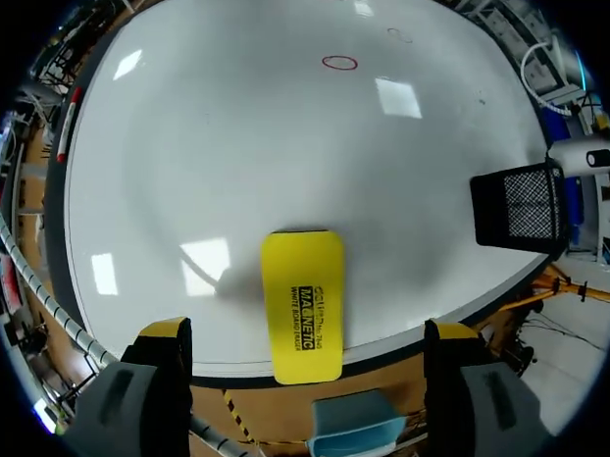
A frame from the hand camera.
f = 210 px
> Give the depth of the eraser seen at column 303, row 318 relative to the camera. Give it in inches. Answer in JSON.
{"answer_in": 4.7}
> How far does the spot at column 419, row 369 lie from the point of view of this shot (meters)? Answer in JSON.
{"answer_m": 0.166}
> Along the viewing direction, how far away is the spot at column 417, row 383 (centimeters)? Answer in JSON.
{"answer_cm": 16.8}
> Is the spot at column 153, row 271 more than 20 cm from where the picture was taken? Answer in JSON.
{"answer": false}
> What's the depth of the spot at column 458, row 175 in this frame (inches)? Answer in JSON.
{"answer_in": 6.1}
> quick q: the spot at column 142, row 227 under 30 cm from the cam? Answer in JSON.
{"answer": true}
